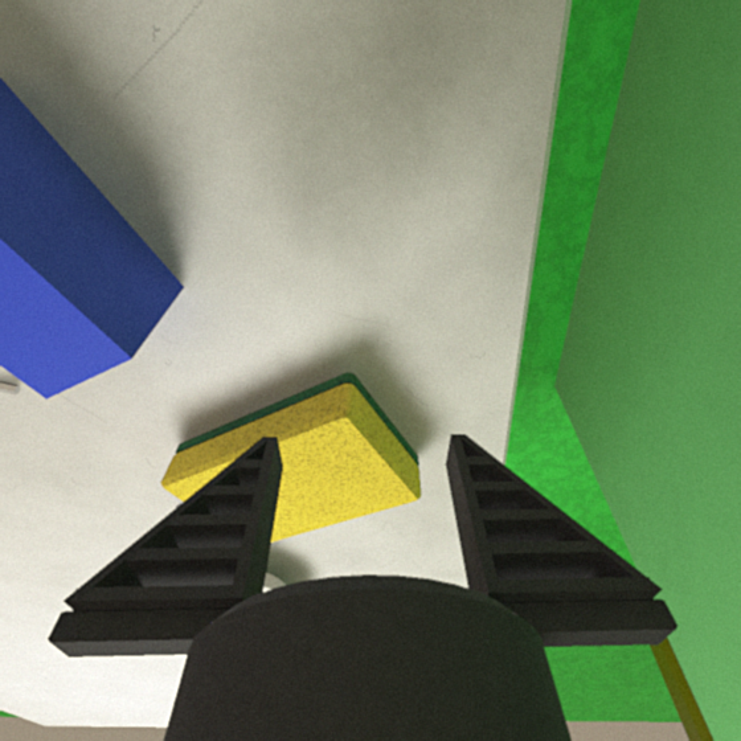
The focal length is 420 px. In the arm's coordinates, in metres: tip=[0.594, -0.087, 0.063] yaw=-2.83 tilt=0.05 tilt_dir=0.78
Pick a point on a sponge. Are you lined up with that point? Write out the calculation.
Sponge: at (319, 453)
Going straight down, the gripper lands at: (369, 349)
Error right in the picture ≈ -0.019 m
Error up in the picture ≈ -0.034 m
Picture right, in the arm's axes = (cos(yaw), sin(yaw)) = (cos(-2.83), sin(-2.83)) = (-0.952, -0.307)
Picture up, in the arm's axes = (-sin(yaw), cos(yaw)) = (0.307, -0.952)
Move = error right * picture right + error up * picture up = -0.019 * (-0.952, -0.307) + (-0.034) * (0.307, -0.952) = (0.008, 0.038) m
Goal = tip + move = (0.594, -0.087) + (0.008, 0.038) = (0.602, -0.049) m
Distance to move = sqrt(0.008^2 + 0.038^2) = 0.039 m
Lined up (within 0.02 m)? 0.039 >= 0.02, so no
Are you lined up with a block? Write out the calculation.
Block: at (66, 265)
Going straight down, the gripper lands at: (369, 349)
Error right in the picture ≈ -0.079 m
Error up in the picture ≈ 0.052 m
Picture right, in the arm's axes = (cos(yaw), sin(yaw)) = (cos(-2.83), sin(-2.83)) = (-0.952, -0.307)
Picture up, in the arm's axes = (-sin(yaw), cos(yaw)) = (0.307, -0.952)
Move = error right * picture right + error up * picture up = -0.079 * (-0.952, -0.307) + 0.052 * (0.307, -0.952) = (0.091, -0.025) m
Goal = tip + move = (0.594, -0.087) + (0.091, -0.025) = (0.685, -0.112) m
Distance to move = sqrt(0.091^2 + (-0.025)^2) = 0.094 m
Lined up (within 0.02 m)? 0.094 >= 0.02, so no
